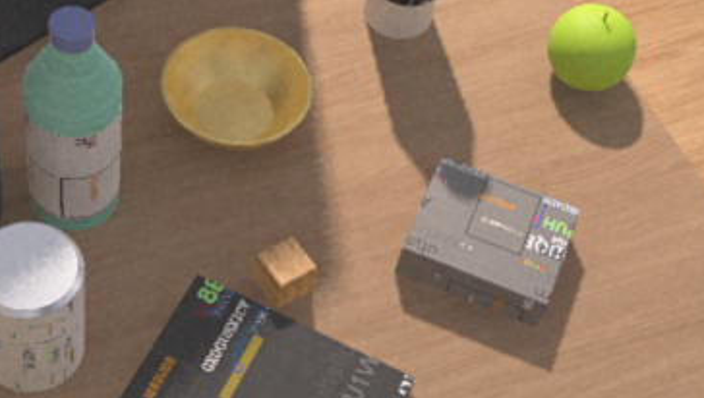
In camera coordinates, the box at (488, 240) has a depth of 1052 mm.
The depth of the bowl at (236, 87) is 1138 mm.
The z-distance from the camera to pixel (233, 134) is 1110 mm.
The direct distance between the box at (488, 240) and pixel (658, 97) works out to 1418 mm.
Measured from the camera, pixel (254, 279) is 1038 mm away.
